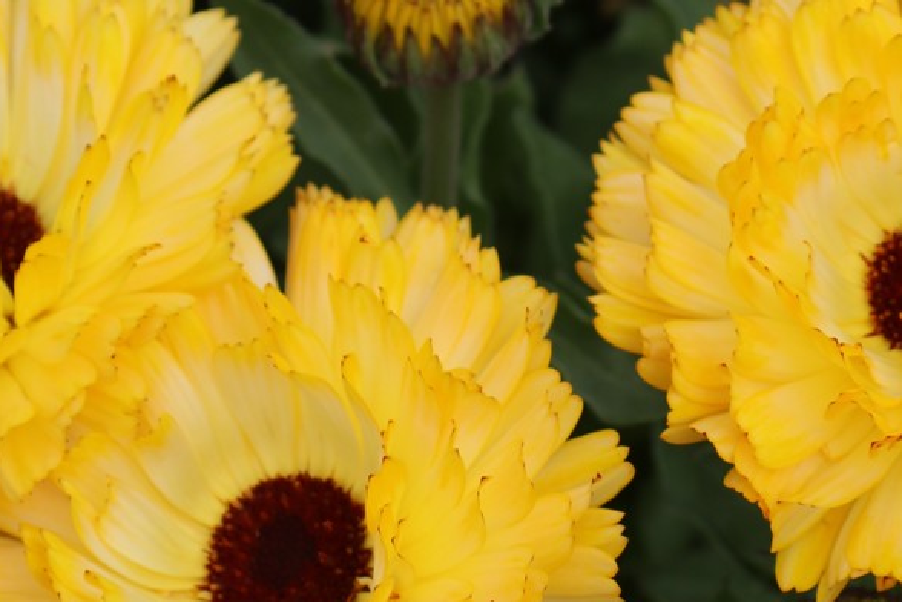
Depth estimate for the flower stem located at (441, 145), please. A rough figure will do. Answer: 0.33 m
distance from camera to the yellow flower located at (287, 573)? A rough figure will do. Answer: 0.30 m
